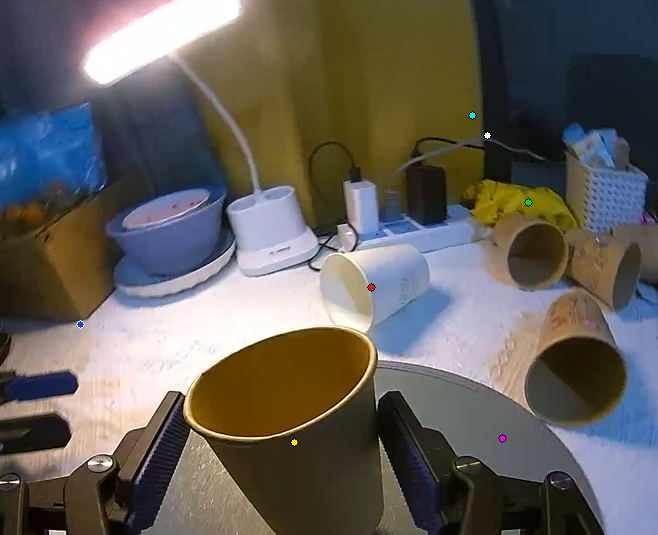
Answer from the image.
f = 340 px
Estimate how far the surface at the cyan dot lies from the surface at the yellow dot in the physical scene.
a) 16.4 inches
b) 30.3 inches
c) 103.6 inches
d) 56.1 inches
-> a
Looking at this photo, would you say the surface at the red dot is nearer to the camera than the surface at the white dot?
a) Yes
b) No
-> a
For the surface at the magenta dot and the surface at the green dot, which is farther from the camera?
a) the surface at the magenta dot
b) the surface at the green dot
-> b
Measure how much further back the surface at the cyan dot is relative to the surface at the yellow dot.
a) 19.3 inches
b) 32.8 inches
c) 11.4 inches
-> c
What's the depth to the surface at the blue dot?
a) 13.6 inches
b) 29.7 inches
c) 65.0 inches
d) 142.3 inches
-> a
